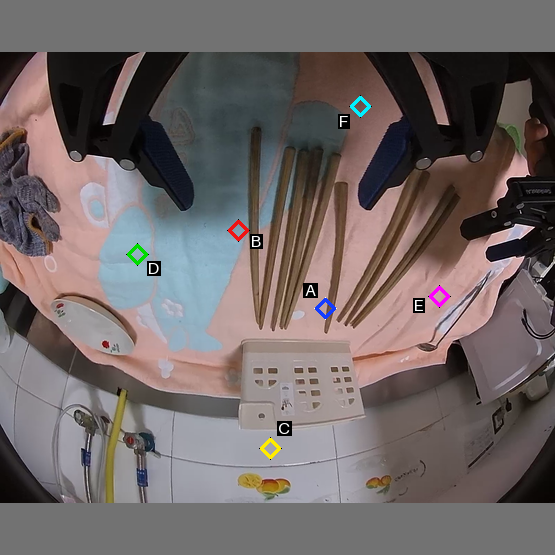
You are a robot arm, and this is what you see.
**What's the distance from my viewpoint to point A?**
27.3 centimetres

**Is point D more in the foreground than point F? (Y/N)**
N

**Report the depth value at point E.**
27.8 centimetres

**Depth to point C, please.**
30.2 centimetres

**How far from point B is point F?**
14.5 centimetres

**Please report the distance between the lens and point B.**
18.4 centimetres

